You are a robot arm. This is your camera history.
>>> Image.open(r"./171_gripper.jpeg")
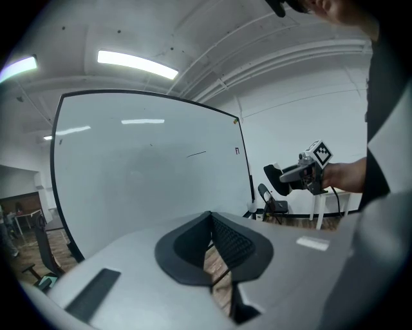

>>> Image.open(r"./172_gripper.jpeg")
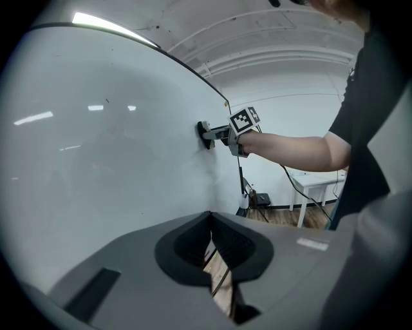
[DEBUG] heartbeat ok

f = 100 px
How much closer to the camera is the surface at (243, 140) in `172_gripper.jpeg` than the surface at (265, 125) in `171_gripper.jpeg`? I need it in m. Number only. 1.39
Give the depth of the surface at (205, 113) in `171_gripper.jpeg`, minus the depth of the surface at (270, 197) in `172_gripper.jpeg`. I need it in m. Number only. -1.06
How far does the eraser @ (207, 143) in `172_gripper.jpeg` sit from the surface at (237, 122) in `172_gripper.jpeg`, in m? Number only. 0.14
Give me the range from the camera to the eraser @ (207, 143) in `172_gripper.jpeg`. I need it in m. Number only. 0.37
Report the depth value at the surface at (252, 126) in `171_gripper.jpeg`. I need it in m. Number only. 1.85
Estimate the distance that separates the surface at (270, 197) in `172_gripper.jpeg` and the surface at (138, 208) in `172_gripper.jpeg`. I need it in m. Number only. 2.11
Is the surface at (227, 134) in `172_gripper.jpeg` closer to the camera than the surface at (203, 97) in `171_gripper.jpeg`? Yes
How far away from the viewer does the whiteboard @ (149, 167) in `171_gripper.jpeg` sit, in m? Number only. 0.36
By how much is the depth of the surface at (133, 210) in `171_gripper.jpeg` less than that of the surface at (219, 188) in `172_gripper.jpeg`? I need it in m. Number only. 0.19
